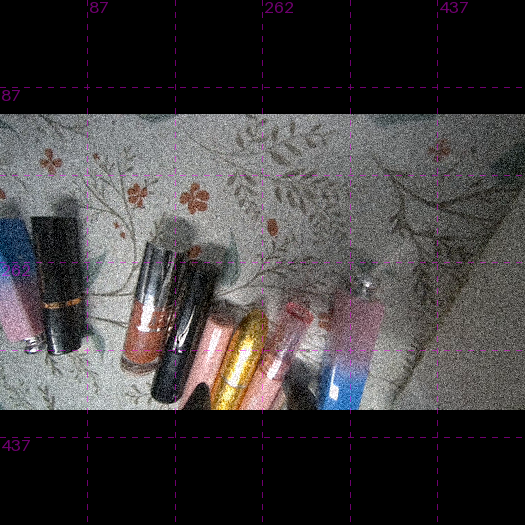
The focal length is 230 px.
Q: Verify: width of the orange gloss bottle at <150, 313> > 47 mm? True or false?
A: false
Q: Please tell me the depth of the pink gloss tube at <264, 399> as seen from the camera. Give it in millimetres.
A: 141 mm
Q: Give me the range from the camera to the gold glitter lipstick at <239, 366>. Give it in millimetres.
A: 138 mm
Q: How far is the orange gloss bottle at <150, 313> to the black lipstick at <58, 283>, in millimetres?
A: 58 mm
